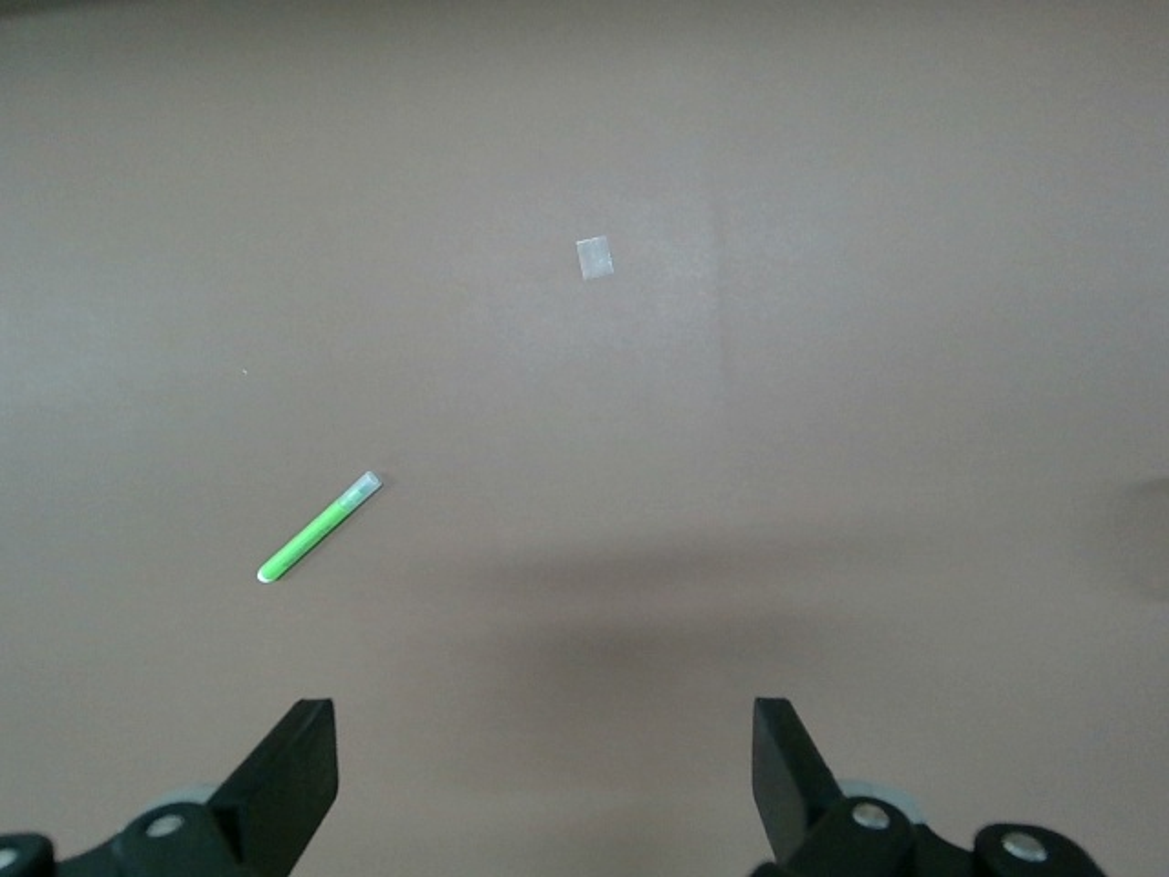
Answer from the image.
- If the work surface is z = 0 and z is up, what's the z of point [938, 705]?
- 0.0 cm.
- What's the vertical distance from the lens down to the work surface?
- 55.4 cm.
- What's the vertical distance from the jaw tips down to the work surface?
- 39.8 cm.
